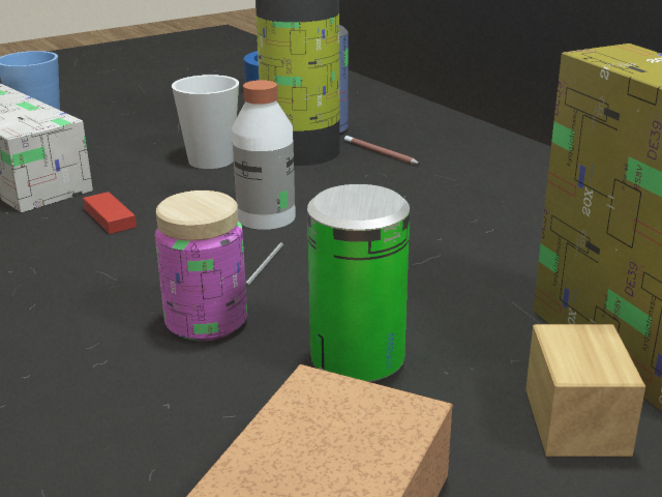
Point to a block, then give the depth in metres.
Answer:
(110, 212), 0.811 metres

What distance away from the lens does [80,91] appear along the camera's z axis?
1.208 metres

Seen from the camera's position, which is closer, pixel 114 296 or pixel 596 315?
pixel 596 315

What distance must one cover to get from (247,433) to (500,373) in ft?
0.696

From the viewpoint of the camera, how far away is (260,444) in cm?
45.2

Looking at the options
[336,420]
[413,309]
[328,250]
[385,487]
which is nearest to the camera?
[385,487]

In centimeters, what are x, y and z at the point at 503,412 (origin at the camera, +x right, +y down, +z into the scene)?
(11.1, 10.6, 55.9)

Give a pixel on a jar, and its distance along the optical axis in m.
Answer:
(201, 264), 0.603 m

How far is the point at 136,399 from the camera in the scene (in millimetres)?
576

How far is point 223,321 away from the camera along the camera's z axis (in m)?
0.629

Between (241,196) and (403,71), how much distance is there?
600 mm

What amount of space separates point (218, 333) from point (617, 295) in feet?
0.913

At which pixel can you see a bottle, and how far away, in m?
(263, 159), 0.775 m

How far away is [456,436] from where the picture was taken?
21.21 inches

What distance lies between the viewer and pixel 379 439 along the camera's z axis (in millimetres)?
455

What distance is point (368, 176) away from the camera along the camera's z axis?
92.0 centimetres

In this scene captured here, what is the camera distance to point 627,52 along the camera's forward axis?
0.578 m

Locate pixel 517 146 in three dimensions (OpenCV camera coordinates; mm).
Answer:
(214, -117, 997)

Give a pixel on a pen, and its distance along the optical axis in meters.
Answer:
(381, 150), 0.974 meters

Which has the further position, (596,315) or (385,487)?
(596,315)

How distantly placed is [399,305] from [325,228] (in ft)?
0.253
